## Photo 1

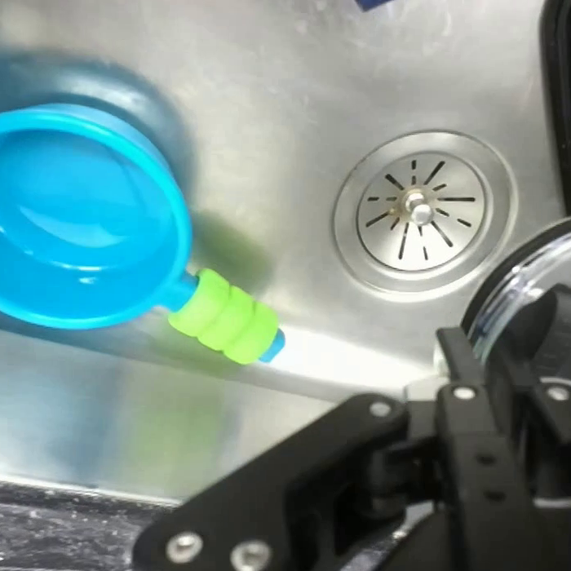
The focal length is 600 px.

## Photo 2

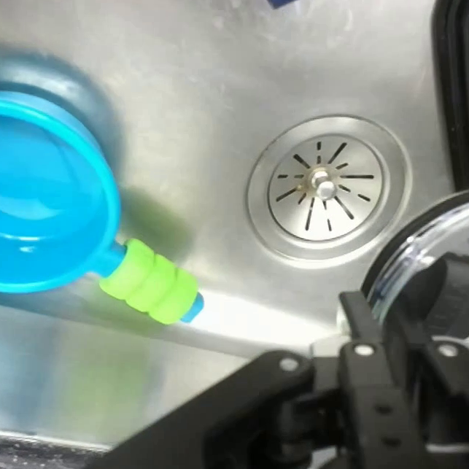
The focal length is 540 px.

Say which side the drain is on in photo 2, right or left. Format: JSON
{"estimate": "right"}

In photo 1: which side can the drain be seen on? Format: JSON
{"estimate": "right"}

